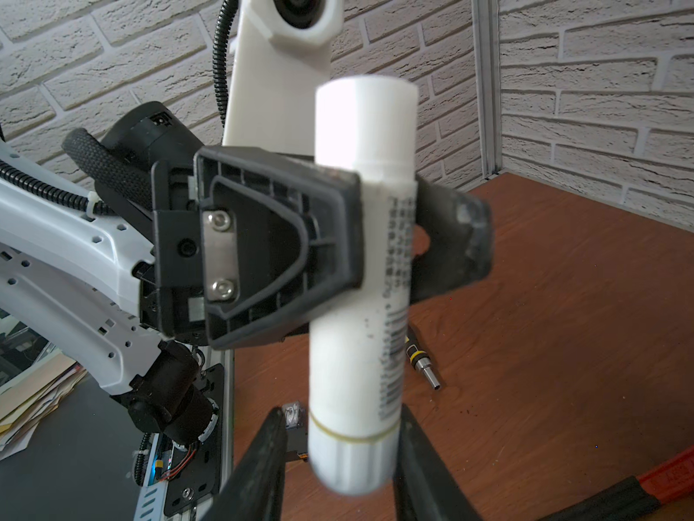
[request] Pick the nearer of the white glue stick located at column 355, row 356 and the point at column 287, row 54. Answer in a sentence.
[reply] Looking at the white glue stick located at column 355, row 356 and the point at column 287, row 54, what sits nearer the lens is the white glue stick located at column 355, row 356.
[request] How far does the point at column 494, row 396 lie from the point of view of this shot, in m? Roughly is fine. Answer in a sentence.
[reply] The camera sees the point at column 494, row 396 at a depth of 0.35 m.
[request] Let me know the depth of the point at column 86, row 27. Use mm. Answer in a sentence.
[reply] Relative to the camera, the point at column 86, row 27 sits at a depth of 421 mm.
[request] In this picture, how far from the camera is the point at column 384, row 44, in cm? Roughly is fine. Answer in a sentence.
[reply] From the lens, the point at column 384, row 44 is about 57 cm away.
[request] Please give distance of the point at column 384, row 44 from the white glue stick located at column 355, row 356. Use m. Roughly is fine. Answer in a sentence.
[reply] The distance from the point at column 384, row 44 to the white glue stick located at column 355, row 356 is 0.66 m.
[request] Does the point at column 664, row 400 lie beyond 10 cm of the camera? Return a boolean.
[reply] true
